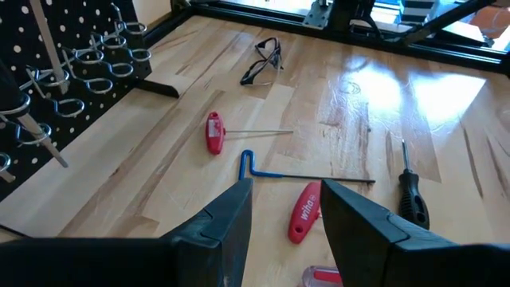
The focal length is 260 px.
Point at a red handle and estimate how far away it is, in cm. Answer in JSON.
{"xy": [305, 214], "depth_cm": 27.1}
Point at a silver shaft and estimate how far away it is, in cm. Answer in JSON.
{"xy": [59, 72], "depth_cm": 26.0}
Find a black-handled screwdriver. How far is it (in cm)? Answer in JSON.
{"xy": [413, 210], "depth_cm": 27.2}
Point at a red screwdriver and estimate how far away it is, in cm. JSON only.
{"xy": [215, 128], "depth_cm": 35.3}
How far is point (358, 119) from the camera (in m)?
0.408
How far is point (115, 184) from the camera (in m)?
0.300
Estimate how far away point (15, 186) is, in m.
0.261
